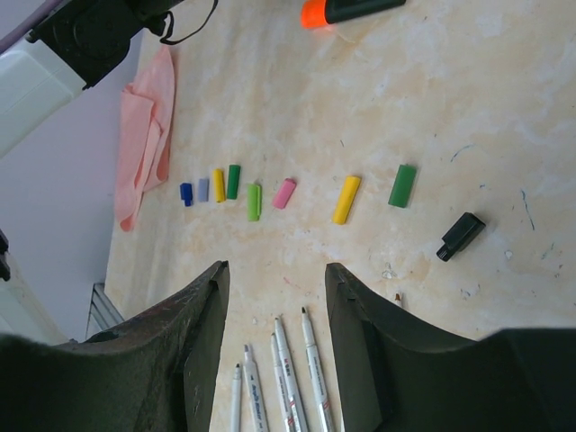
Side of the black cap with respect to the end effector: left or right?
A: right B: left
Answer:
A
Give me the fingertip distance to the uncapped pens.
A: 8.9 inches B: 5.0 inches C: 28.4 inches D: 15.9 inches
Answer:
A
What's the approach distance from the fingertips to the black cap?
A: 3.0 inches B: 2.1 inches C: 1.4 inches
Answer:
B
